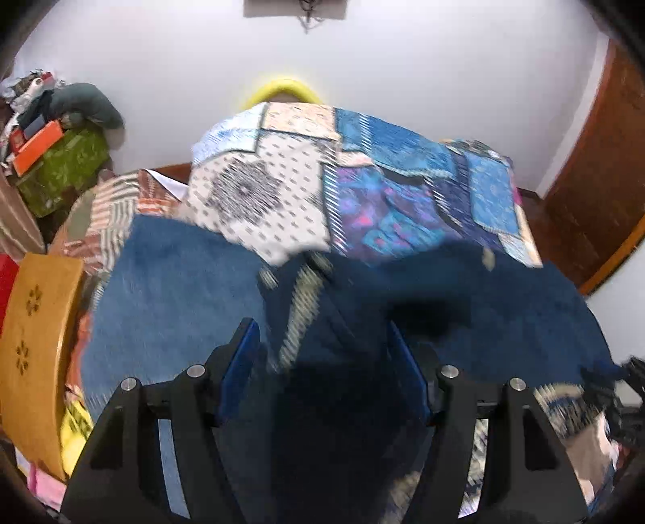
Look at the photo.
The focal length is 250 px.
How far do you reckon the spot at pixel (391, 56) is from the spot at pixel (237, 65)?
1. 683 millimetres 2. 316 millimetres
1
Estimate the camera's range to the spot at pixel (391, 56).
1. 1754 millimetres 2. 3815 millimetres 3. 807 millimetres
3
How far does the camera sit from the spot at pixel (504, 192)?
1. 888 millimetres 2. 479 millimetres
2
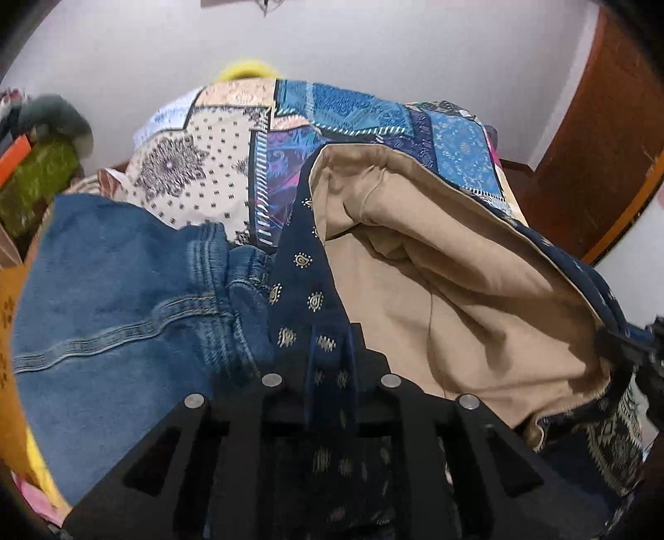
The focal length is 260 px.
How far do you reckon the spot at pixel (139, 172) is from the spot at pixel (189, 342)?
1. 280 millimetres 2. 139 millimetres 3. 563 millimetres 4. 69 millimetres
1
Estimate the camera's range to the spot at pixel (240, 411).
1. 63 millimetres 2. 38 millimetres 3. 24 millimetres
1
How far does the camera sit from the spot at pixel (264, 328)?
1. 131 millimetres 2. 63 millimetres 3. 30 millimetres 4. 273 millimetres
1
